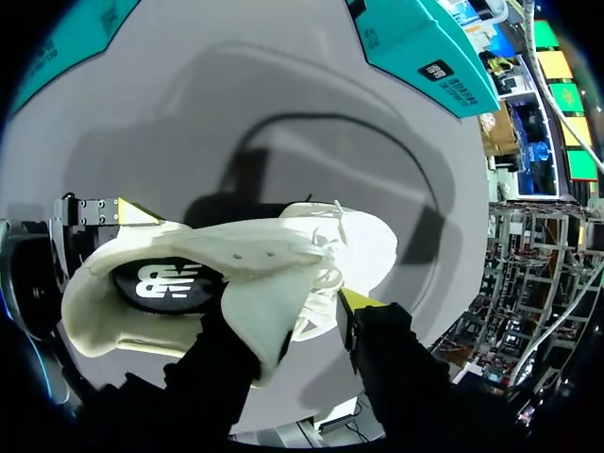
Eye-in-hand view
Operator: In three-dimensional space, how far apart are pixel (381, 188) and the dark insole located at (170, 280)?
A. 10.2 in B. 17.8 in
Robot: A
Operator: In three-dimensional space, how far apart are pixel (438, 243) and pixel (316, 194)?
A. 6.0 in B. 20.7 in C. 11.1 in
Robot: C
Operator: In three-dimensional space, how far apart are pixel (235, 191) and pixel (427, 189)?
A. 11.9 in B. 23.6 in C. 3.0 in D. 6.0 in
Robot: A
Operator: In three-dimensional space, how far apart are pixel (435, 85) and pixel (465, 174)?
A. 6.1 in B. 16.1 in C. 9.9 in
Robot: C
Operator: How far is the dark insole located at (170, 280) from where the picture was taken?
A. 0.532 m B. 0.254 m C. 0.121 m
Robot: C
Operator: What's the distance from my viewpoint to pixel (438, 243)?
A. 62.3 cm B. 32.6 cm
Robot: B
